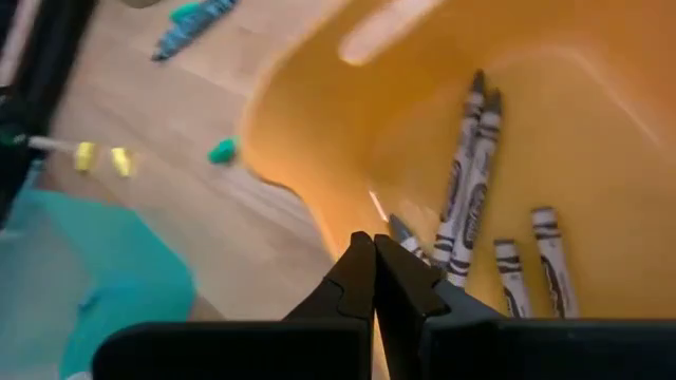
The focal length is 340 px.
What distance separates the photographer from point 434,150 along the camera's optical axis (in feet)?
0.554

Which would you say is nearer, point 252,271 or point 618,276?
point 618,276

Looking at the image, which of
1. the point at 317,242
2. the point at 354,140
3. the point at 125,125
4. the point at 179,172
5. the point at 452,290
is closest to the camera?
the point at 452,290

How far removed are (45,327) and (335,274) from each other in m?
0.367

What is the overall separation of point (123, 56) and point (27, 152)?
0.486 feet

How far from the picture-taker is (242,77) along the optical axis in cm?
23.7

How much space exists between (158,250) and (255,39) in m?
0.162

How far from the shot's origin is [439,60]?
159mm

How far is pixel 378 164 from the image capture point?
0.181m

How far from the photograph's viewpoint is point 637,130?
0.440ft

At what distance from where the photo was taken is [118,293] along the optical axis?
0.625ft

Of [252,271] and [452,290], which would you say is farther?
[252,271]

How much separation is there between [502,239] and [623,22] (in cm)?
10.0

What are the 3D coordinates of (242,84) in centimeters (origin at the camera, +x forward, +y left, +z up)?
(23.7, 7.1, 7.2)

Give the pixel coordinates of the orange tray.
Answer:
(316,106)

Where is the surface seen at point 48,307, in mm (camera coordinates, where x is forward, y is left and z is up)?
(307, 269, -107)

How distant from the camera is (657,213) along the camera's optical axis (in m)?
0.128

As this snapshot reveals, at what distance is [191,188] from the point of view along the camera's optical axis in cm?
24.7
